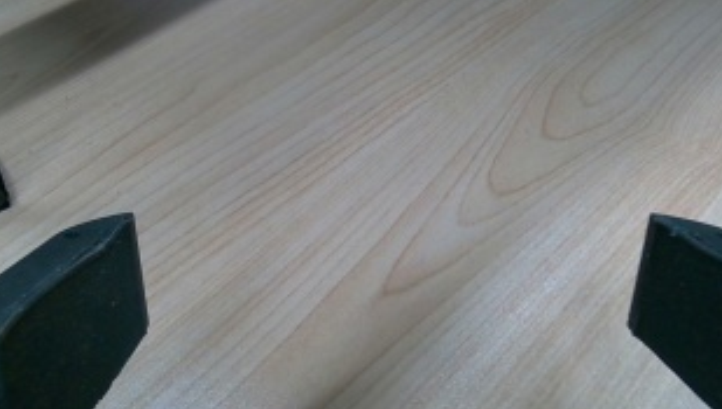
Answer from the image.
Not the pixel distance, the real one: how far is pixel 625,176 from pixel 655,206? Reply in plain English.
Best guess: 1.1 cm.
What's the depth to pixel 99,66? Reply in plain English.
19.7 cm or so.
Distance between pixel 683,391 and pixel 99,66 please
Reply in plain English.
Around 21.3 cm.
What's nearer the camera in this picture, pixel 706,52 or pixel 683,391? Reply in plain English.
I'd say pixel 683,391.
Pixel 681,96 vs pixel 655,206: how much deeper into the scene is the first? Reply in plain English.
About 2.4 cm further away.
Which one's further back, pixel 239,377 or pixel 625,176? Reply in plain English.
Pixel 625,176 is the farther one.
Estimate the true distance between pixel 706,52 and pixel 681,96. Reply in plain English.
About 2.5 cm apart.
